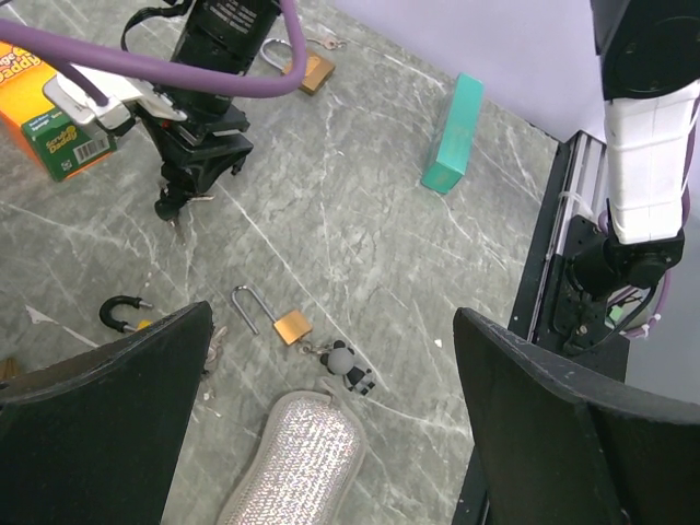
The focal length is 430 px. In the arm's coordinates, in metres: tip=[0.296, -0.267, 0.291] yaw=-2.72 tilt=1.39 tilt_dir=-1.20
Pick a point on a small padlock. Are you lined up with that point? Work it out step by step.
Small padlock: pixel (292, 325)
Where the gripper would land, going straight down: (262, 426)
Offset right in the image: about 0.019 m
Offset up in the image: about 0.093 m
Image right, in the arm's axes = (cos(yaw), sin(yaw)) = (cos(-2.72), sin(-2.72)) = (-0.912, -0.409)
Image up, in the arm's axes = (-sin(yaw), cos(yaw)) = (0.409, -0.912)
Move = offset right * image right + offset up * image up = 0.019 * (-0.912, -0.409) + 0.093 * (0.409, -0.912) = (0.021, -0.093) m
Target = tip + move = (0.296, -0.267) + (0.021, -0.093) = (0.317, -0.360) m
Length of the move = sqrt(0.021^2 + (-0.093)^2) = 0.095 m
Lined up (within 0.02 m)? 0.095 >= 0.02, so no
